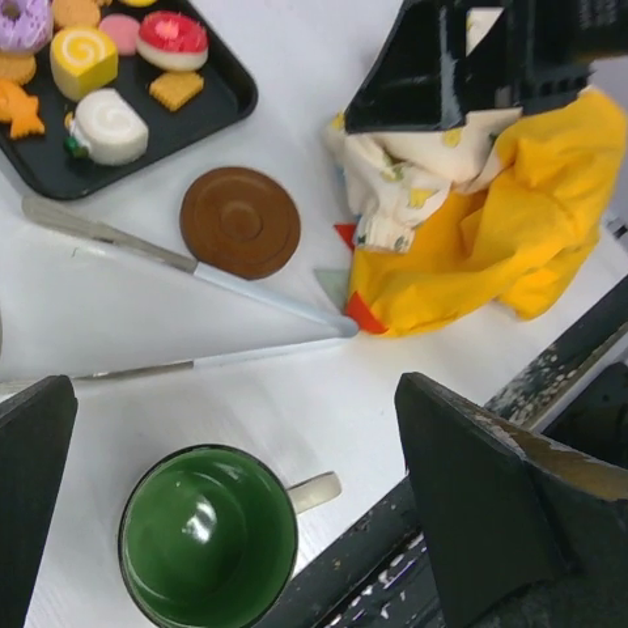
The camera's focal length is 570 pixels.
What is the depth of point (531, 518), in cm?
8.1
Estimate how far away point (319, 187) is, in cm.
54.5
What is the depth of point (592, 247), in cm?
54.6
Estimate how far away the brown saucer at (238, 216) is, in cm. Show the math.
Actual span ≈ 10.7 cm
Edges: (185, 198), (298, 243)
Span in pixels = √((298 − 185)² + (243 − 198)²) = 122 px
Depth = focal length × actual span / span in pixels = 570 × 10.7 / 122 = 50.0 cm
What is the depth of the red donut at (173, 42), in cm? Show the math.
Actual span ≈ 6.5 cm
Edges: (138, 41), (207, 41)
Span in pixels = 207 − 138 = 69 px
Depth = focal length × actual span / span in pixels = 570 × 6.5 / 69 = 53.7 cm
